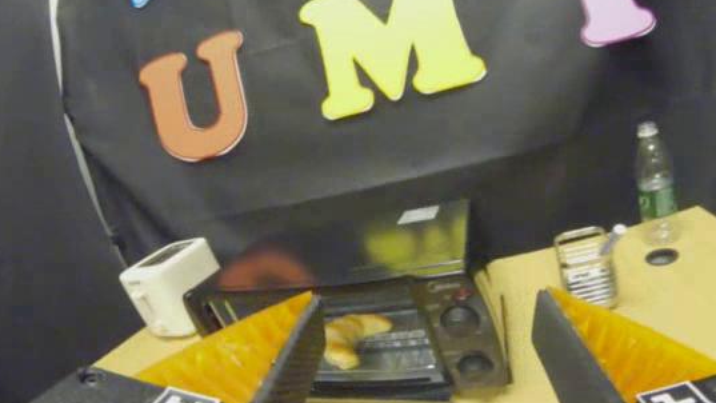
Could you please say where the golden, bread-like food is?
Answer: In the black oven
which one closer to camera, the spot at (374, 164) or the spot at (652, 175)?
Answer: The spot at (652, 175).
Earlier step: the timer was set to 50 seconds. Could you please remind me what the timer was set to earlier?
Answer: 50 seconds
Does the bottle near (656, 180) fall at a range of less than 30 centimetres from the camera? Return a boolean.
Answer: False
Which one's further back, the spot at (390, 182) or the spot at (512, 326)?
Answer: The spot at (390, 182).
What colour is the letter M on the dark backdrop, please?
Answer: Yellow
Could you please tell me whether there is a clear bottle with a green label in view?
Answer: Yes, there is.
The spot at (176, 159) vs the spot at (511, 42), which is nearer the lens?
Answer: The spot at (511, 42).
